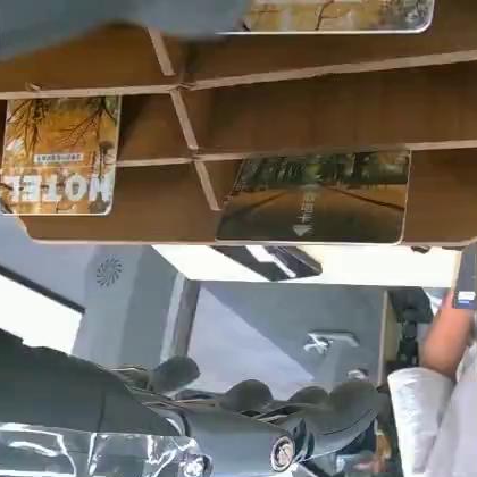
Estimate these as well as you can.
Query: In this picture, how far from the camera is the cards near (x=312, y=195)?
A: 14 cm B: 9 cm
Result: A: 14 cm
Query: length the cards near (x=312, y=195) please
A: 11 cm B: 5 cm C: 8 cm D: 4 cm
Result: B: 5 cm
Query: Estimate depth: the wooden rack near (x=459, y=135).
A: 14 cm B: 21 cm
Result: A: 14 cm
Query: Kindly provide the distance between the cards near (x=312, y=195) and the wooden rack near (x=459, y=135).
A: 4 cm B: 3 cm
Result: A: 4 cm
